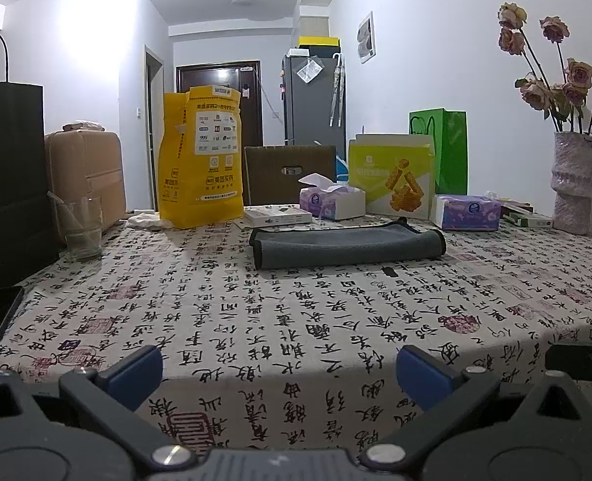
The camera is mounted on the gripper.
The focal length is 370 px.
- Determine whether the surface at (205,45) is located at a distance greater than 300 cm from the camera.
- Yep
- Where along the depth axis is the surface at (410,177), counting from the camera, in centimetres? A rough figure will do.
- 82 cm
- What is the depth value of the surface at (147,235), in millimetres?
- 727 mm
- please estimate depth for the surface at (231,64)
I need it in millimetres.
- 4695 mm
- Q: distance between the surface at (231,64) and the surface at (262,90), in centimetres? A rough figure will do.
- 59 cm
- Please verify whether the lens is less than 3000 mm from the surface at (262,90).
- Nope
